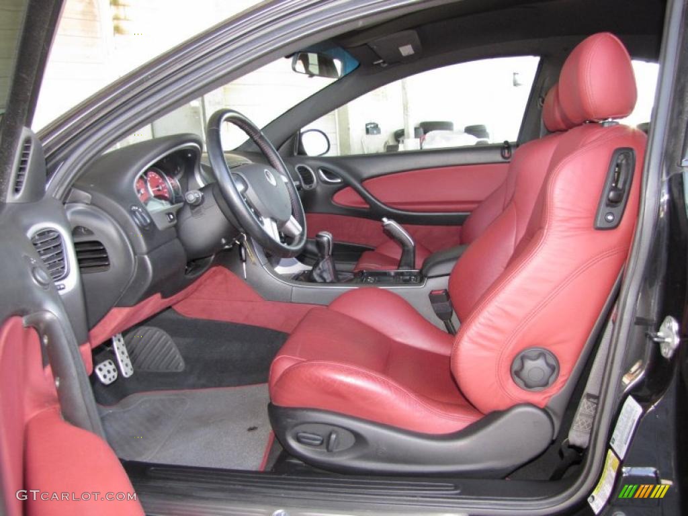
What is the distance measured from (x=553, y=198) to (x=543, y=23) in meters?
1.88

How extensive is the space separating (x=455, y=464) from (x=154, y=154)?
3.80ft

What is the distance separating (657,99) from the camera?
3.33 ft

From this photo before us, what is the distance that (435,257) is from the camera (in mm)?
2156

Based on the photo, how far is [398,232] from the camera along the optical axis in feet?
7.88

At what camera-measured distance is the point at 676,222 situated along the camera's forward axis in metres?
0.98

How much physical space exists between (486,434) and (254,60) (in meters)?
0.94

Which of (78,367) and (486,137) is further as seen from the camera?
(486,137)

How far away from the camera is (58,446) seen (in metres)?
0.89

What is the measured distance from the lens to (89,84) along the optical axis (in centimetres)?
448

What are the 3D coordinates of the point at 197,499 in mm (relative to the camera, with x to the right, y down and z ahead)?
(-332, 545, 1222)

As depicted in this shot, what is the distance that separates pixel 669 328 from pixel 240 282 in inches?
61.3

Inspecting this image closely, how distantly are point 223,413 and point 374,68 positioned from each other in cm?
186

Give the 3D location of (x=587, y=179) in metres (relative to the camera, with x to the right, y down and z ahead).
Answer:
(0.51, -0.16, 1.13)

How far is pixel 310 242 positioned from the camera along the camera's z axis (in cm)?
284

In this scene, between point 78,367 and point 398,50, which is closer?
point 78,367

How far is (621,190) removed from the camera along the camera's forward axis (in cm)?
109

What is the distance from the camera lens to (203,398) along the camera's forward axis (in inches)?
82.8

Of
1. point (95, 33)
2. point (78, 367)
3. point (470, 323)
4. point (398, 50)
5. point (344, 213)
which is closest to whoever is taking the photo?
point (78, 367)

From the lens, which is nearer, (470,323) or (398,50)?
(470,323)

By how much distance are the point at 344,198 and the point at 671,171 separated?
229 centimetres

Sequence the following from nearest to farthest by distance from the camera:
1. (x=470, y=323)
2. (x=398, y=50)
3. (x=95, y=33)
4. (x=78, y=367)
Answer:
(x=78, y=367) < (x=470, y=323) < (x=398, y=50) < (x=95, y=33)

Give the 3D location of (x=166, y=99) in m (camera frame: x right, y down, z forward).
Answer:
(-0.35, -0.31, 1.06)
